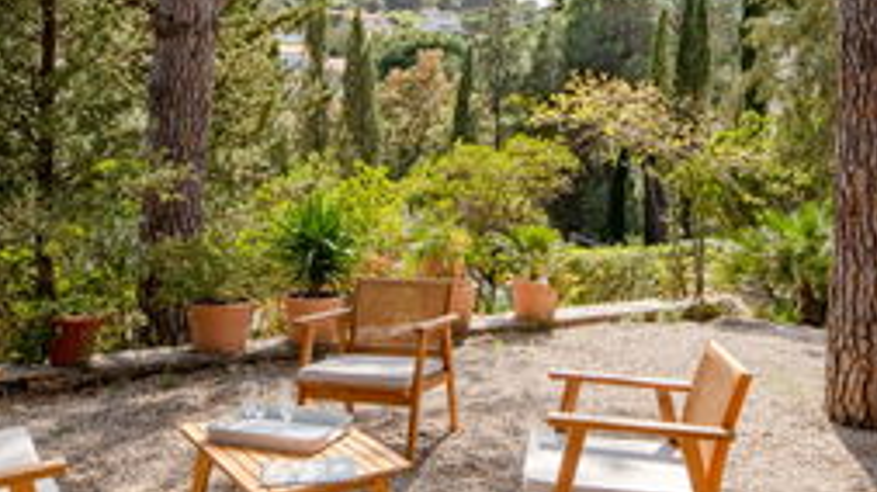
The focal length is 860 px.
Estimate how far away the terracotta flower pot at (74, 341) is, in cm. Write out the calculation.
Opposite edges: (48, 341), (96, 341)
Real size: about 25.9 cm
Size in the image = 96 - 48 = 48 px
Distance from the camera = focal length * real size / size in the image = 860 * 25.9 / 48 = 464.0 cm
